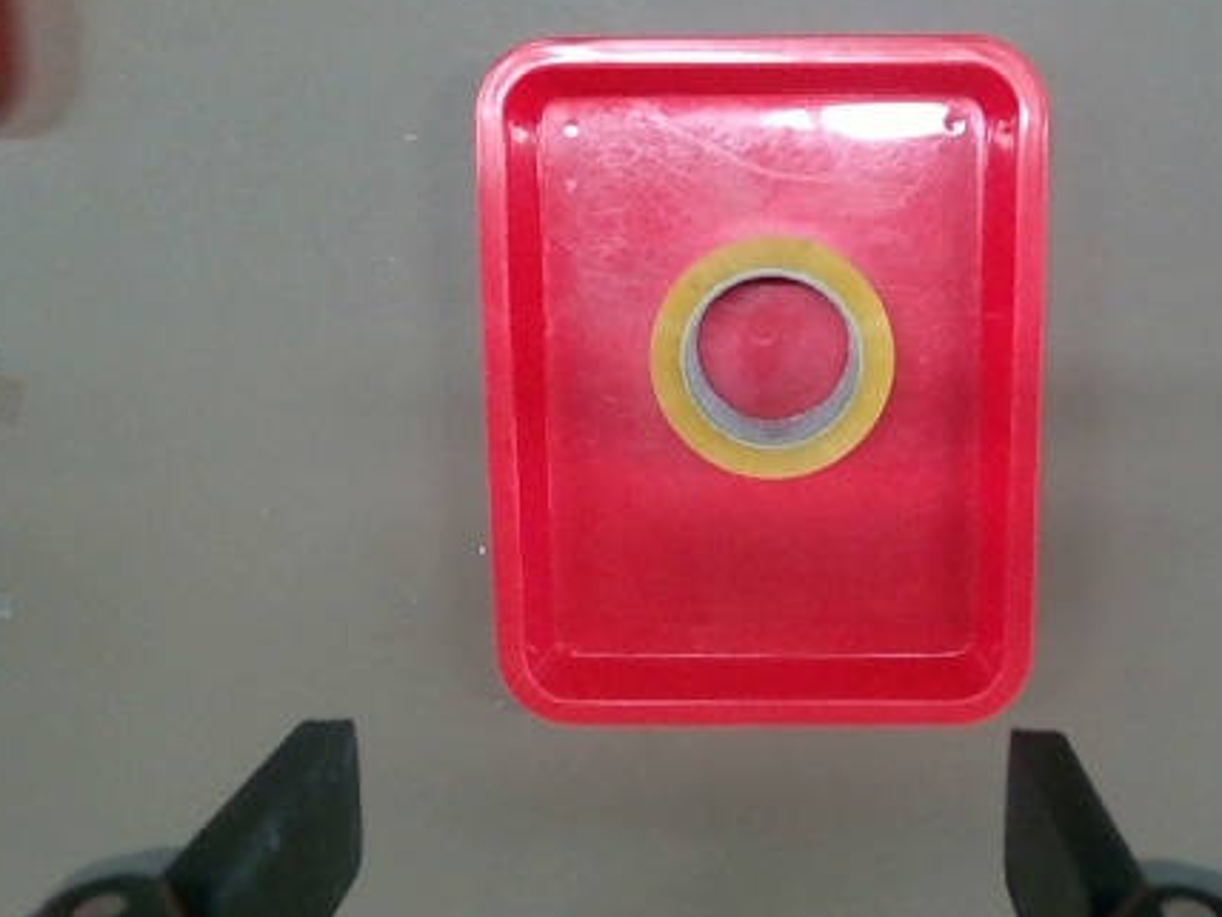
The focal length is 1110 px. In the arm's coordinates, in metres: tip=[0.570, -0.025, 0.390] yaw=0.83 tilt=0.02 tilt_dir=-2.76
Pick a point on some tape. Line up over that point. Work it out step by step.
Tape: pixel (772, 361)
Spot straight below the gripper: (754, 389)
Offset right in the image ≈ 0.009 m
Offset up in the image ≈ 0.014 m
Image right, in the arm's axes = (cos(yaw), sin(yaw)) = (cos(0.83), sin(0.83)) = (0.675, 0.738)
Image up, in the arm's axes = (-sin(yaw), cos(yaw)) = (-0.738, 0.675)
Move = offset right × image right + offset up × image up = 0.009 × (0.675, 0.738) + 0.014 × (-0.738, 0.675) = (-0.004, 0.016) m
Target = tip + move = (0.570, -0.025) + (-0.004, 0.016) = (0.566, -0.009) m
Distance to move = √((-0.004)² + 0.016²) = 0.016 m
Lined up already (within 0.02 m)? 0.016 < 0.02, so yes
